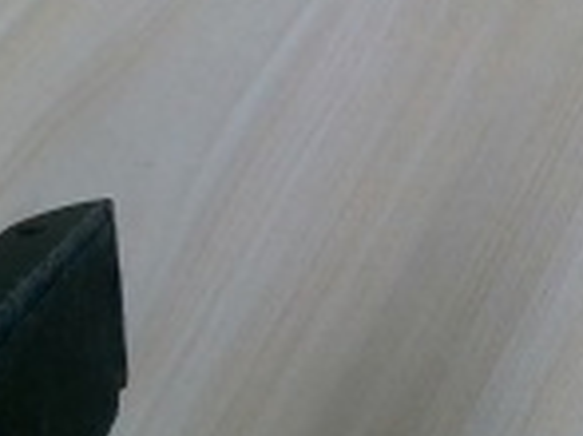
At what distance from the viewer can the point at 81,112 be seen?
0.214 m

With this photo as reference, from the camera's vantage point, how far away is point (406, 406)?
0.189 metres

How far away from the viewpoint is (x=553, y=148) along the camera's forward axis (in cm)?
20.5

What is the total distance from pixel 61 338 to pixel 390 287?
122mm

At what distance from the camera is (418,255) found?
0.199 m

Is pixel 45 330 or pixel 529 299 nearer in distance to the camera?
pixel 45 330

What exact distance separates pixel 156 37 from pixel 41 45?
0.028 metres

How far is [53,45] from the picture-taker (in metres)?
0.220

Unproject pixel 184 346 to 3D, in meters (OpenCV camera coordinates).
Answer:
(-0.023, 0.029, 0.196)

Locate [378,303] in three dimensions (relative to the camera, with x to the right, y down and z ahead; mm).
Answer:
(20, 19, 196)

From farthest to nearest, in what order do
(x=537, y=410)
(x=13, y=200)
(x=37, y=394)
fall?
(x=13, y=200), (x=537, y=410), (x=37, y=394)

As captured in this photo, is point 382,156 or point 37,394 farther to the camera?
point 382,156

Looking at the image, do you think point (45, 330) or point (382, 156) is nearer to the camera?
point (45, 330)

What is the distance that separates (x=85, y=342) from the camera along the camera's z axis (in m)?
0.089

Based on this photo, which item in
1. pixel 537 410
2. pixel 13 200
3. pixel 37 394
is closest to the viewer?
pixel 37 394

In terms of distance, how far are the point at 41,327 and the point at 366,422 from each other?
12.0 cm

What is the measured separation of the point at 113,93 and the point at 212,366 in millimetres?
72

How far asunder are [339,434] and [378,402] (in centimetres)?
1.1

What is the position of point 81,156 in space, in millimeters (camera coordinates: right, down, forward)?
(-49, -15, 210)

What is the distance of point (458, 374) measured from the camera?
0.624 feet

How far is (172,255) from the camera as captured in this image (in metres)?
0.202

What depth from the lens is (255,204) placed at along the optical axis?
20.5 cm

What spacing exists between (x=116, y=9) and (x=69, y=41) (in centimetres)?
1.4
